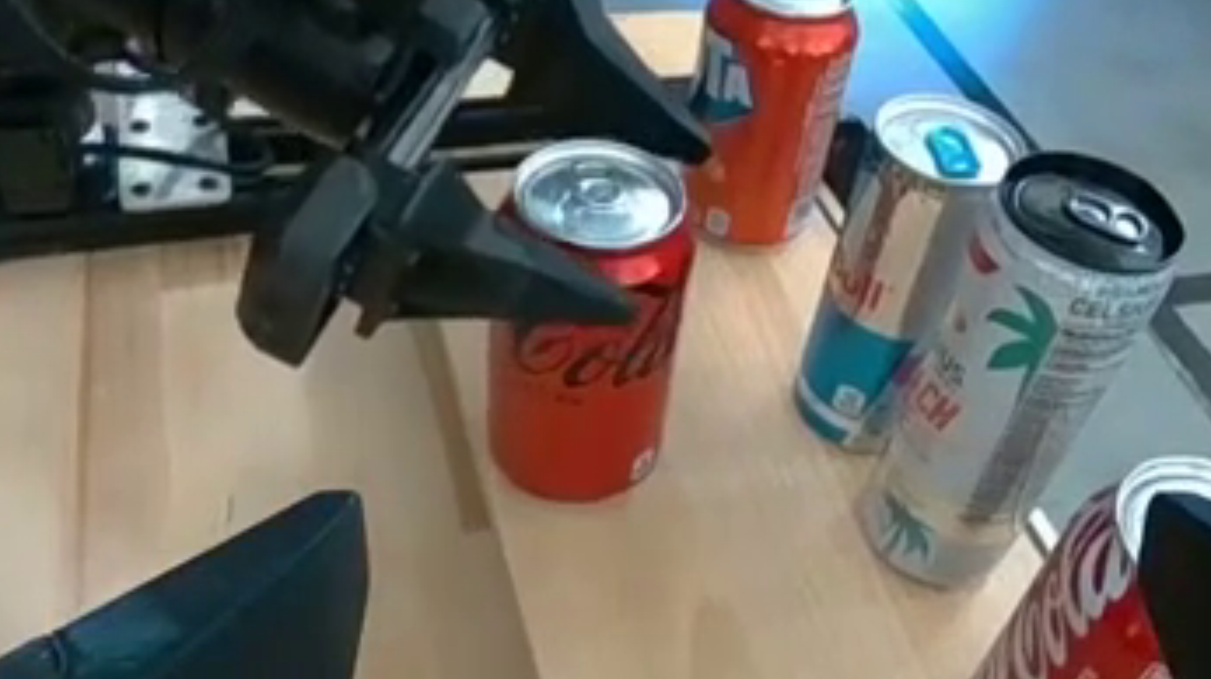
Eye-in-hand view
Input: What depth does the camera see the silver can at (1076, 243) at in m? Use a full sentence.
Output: Seen from the camera, the silver can at (1076, 243) lies at a depth of 0.314 m.
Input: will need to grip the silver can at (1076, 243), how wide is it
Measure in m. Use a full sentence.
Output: The silver can at (1076, 243) measures 0.051 m across.
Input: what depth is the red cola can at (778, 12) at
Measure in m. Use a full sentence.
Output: The red cola can at (778, 12) has a depth from the camera of 0.454 m.
